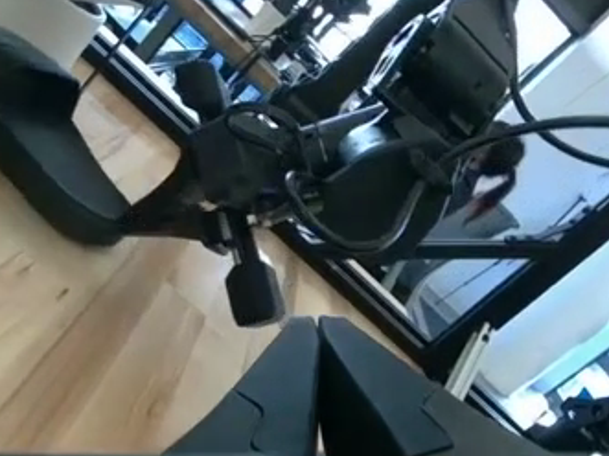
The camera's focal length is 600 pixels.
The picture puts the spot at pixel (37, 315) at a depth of 33 cm.
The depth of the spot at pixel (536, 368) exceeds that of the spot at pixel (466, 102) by 409 cm.
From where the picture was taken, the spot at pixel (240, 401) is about 7 cm away.
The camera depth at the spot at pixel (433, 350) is 84 cm.
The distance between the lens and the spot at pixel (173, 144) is 75 cm.
